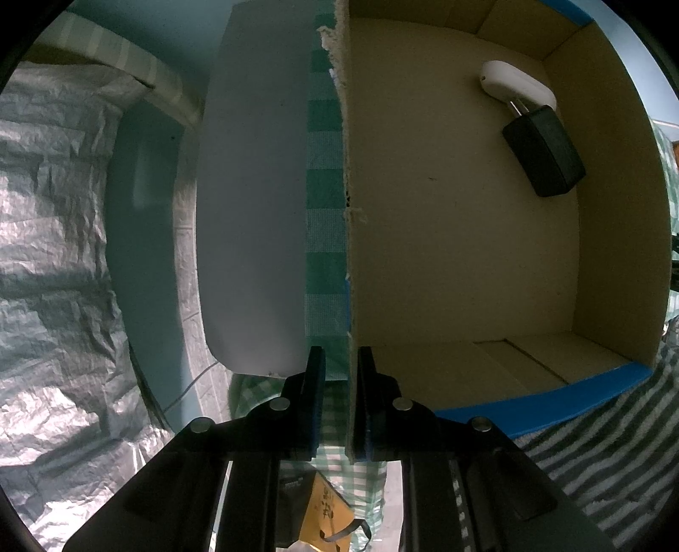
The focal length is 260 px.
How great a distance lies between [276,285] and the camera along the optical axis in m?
0.180

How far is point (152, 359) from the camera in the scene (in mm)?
403

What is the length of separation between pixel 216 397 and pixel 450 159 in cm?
77.6

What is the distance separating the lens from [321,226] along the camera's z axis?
0.561 ft

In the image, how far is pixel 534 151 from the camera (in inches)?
5.02

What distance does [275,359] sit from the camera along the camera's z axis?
190 millimetres

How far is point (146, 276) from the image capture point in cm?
38.0

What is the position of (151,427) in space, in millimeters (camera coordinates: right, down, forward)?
(-195, 146, 195)

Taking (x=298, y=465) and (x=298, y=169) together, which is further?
(x=298, y=465)

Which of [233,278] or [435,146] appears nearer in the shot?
[435,146]

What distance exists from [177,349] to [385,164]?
547 millimetres

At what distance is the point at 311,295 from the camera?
0.179 meters

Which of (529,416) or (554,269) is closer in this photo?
(529,416)

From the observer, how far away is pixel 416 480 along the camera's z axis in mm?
49

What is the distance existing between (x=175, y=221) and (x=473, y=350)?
0.540m

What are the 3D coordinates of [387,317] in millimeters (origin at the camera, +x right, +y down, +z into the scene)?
(33, 19, 170)

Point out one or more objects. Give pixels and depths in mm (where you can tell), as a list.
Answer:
- white plug (515, 83)
- box (467, 254): 161 mm
- towel (615, 445)

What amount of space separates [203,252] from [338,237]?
10.3cm
